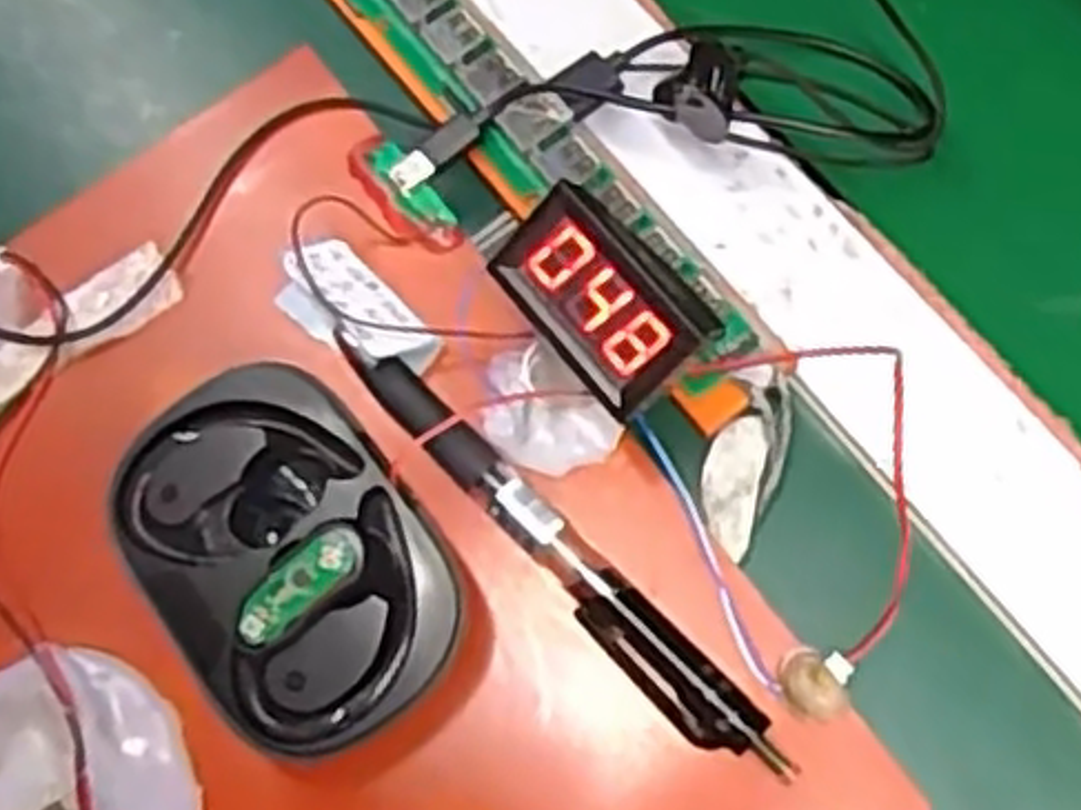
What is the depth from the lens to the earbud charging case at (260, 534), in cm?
31.5
